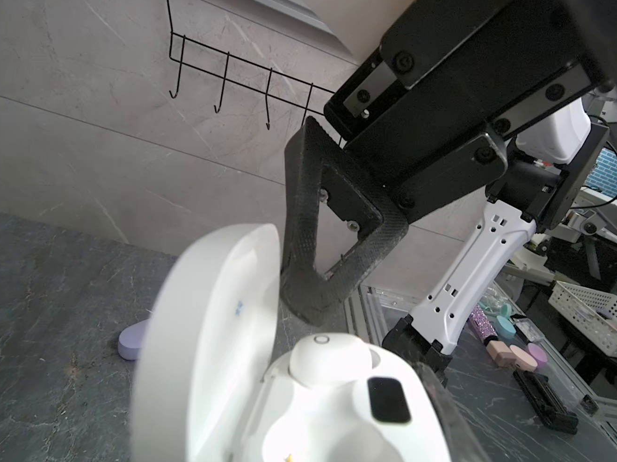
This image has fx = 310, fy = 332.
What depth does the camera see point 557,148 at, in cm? 30.9 cm
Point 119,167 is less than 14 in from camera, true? no
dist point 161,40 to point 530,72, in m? 0.615 m
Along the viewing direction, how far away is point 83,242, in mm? 620 mm
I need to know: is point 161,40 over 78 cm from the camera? no
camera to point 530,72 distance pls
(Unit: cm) 9.9 cm
